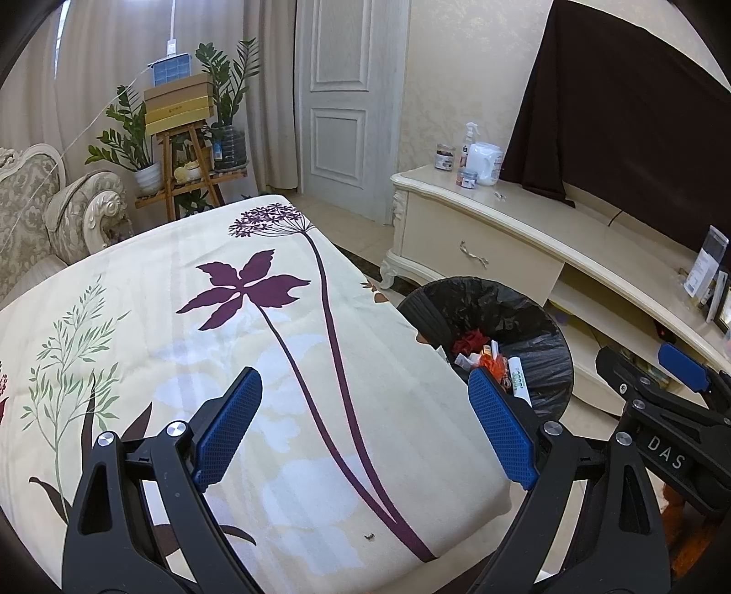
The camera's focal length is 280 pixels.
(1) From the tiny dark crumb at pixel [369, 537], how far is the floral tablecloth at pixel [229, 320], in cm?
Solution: approx. 20.0 cm
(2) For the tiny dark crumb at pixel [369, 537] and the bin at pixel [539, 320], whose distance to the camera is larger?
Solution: the bin
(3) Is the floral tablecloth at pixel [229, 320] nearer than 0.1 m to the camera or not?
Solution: no
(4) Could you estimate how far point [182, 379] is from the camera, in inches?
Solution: approx. 7.0 in
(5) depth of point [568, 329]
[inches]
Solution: approx. 33.5 in
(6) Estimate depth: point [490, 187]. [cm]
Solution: approx. 93.4 cm
